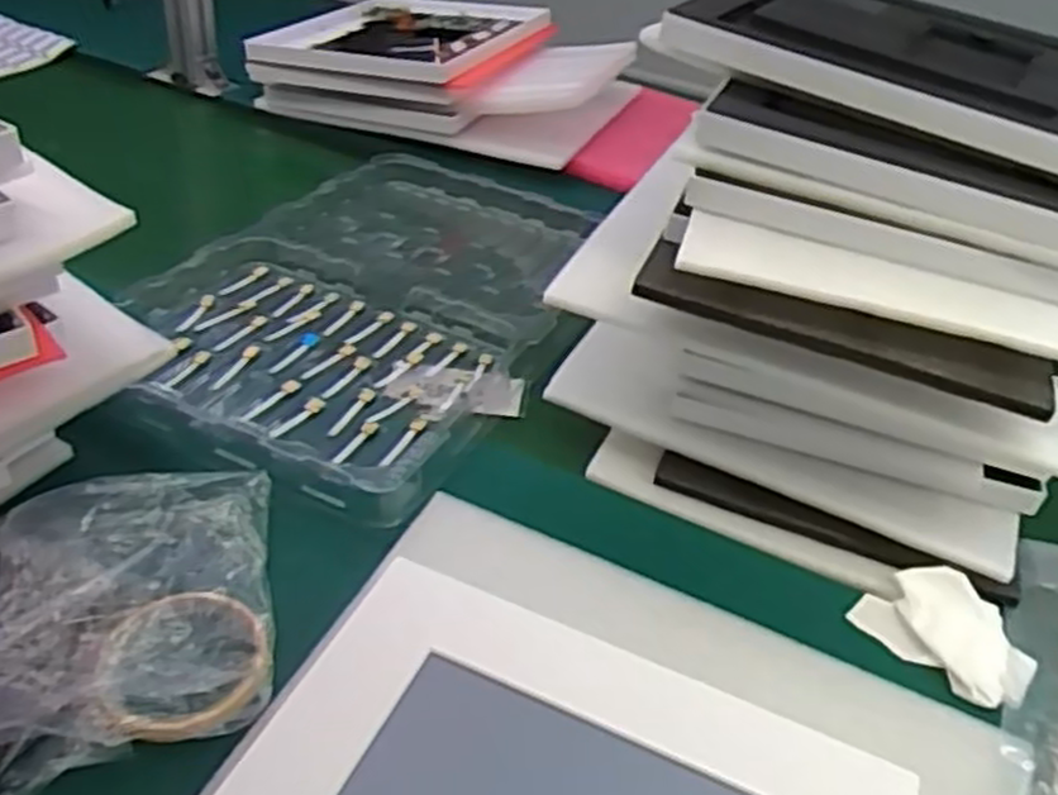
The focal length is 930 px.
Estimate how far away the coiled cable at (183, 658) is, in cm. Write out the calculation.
Edge pixels: (95, 667), (271, 667)
Real span ≈ 9.4 cm
Span in the image = 271 - 95 = 176 px
Distance = focal length × real span / span in the image = 930 × 9.4 / 176 = 49.7 cm
